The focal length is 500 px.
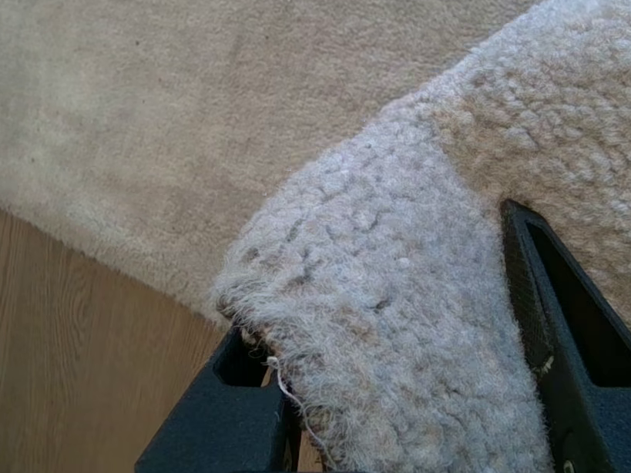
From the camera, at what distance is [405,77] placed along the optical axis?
0.31 m

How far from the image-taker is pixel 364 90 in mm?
329

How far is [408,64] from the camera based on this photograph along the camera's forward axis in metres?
0.31

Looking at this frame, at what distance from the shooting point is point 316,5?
0.35 meters

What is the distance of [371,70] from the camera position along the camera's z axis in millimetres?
326
